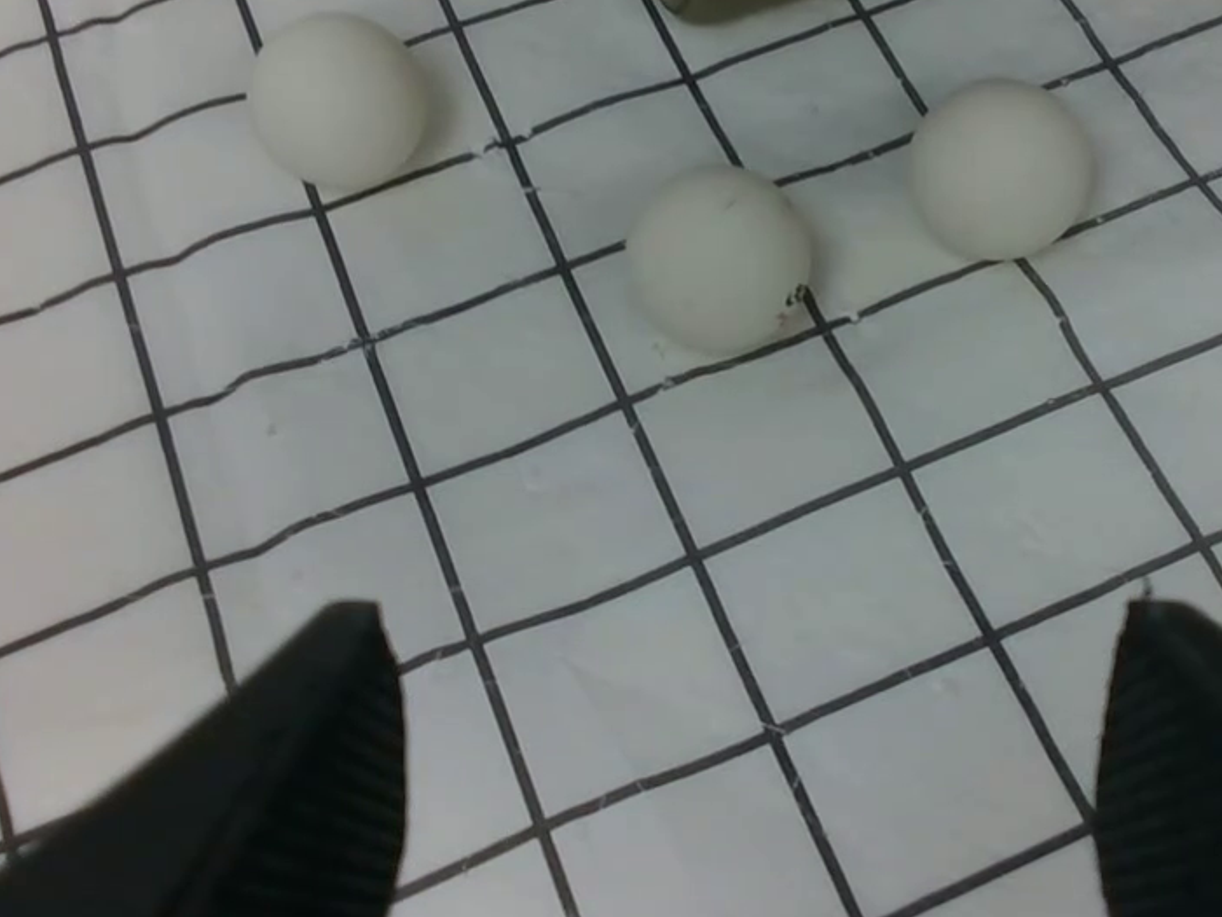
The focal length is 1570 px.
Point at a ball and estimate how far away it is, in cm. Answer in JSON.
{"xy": [1001, 144], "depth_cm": 34.0}
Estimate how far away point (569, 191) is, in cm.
37.7
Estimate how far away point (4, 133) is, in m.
0.393
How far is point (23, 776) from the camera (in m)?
0.312
